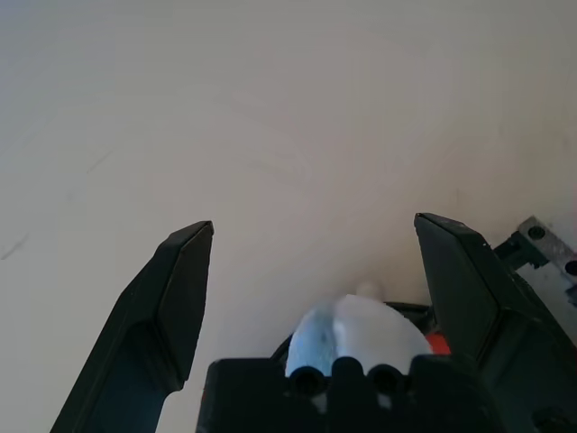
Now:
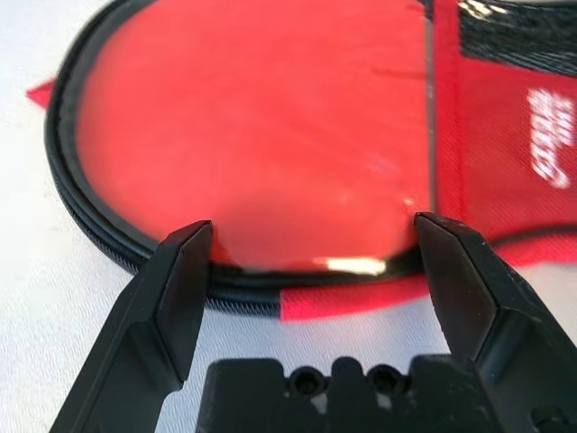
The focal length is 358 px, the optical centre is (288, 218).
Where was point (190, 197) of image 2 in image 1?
out of view
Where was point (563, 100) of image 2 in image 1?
out of view
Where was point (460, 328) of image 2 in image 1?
on the gripper
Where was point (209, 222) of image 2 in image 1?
moved
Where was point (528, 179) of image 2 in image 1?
out of view
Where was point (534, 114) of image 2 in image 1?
out of view
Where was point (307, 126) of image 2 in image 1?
out of view
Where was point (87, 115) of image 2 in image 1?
out of view
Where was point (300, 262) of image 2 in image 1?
out of view
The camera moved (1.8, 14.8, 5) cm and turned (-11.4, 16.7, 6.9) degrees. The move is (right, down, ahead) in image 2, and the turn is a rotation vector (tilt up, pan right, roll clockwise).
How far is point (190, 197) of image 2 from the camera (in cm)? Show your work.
Same point in image 1: out of view, so can't triangulate
Estimated depth ≈ 13.3 cm
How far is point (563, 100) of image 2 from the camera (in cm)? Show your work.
Same point in image 1: out of view, so can't triangulate
Estimated depth ≈ 14.0 cm
